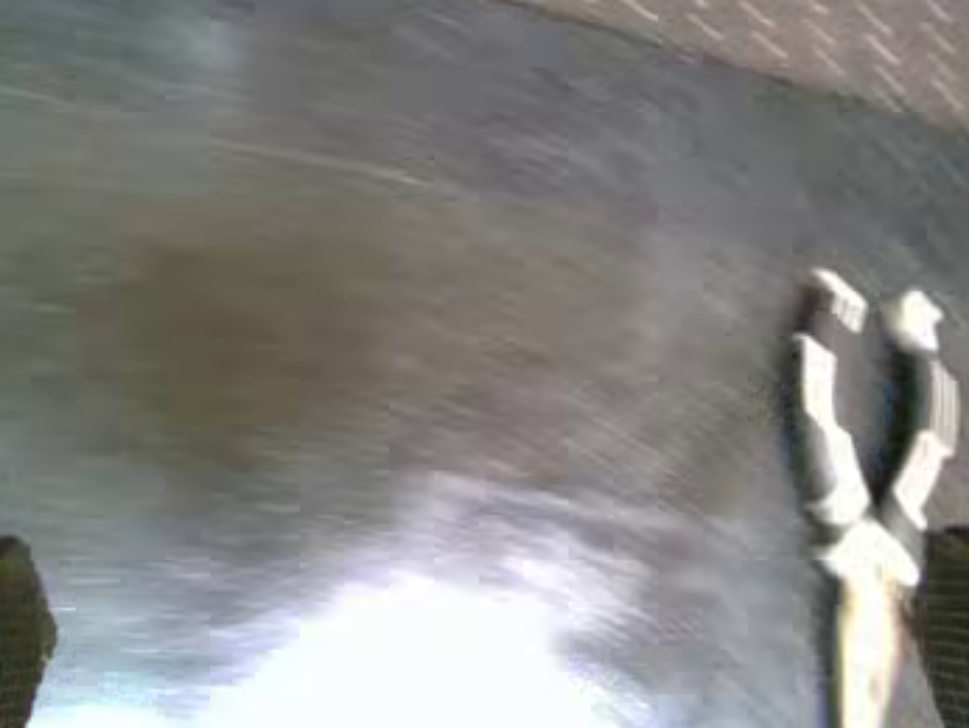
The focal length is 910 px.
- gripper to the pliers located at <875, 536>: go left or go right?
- Right!
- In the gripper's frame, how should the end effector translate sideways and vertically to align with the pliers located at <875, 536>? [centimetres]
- 12.7 centimetres to the right / 14.1 centimetres down.
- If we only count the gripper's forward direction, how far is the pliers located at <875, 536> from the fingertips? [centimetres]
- Approx. 16.4 centimetres.
